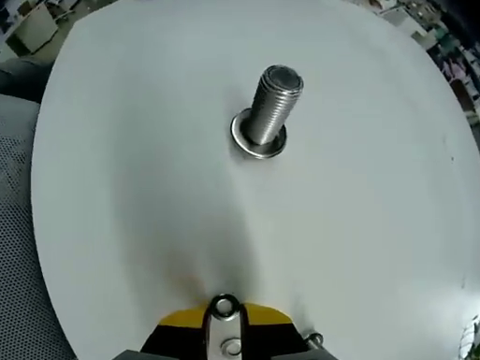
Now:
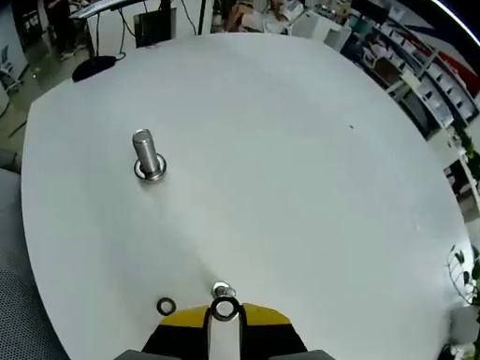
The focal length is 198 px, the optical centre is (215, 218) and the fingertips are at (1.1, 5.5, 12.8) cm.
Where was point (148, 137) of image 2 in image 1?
[296, 89]
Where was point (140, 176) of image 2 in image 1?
[238, 142]
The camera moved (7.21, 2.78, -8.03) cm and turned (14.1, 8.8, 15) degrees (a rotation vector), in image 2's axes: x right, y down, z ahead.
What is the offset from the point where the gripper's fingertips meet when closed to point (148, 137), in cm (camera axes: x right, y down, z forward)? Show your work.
Same point in image 1: (296, 89)
Lens distortion: too large to triangulate
Estimated depth ≈ 16.2 cm
Right of the camera ≈ -6.1 cm
Down from the camera ≈ -7.4 cm
From the fingertips = (right, down, depth) − fingertips = (-6.1, -7.4, 16.2) − (1.1, 5.5, 12.8) = (-7.2, -12.9, 3.4) cm
Between the fingers? no
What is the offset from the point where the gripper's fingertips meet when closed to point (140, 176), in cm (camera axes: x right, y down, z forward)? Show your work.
Same point in image 1: (238, 142)
Lens distortion: too large to triangulate
Estimated depth ≈ 20.5 cm
Right of the camera ≈ -8.3 cm
Down from the camera ≈ -4.7 cm
From the fingertips = (right, down, depth) − fingertips = (-8.3, -4.7, 20.5) − (1.1, 5.5, 12.8) = (-9.4, -10.2, 7.7) cm
Between the fingers? no
